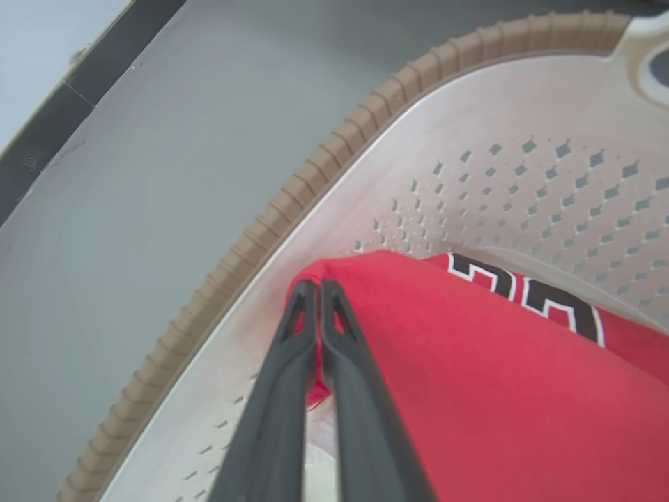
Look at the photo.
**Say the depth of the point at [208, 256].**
319 mm

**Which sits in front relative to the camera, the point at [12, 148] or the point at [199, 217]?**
The point at [199, 217]

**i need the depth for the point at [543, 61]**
112 mm

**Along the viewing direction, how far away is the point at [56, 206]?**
406 mm

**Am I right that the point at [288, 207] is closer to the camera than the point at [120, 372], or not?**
Yes

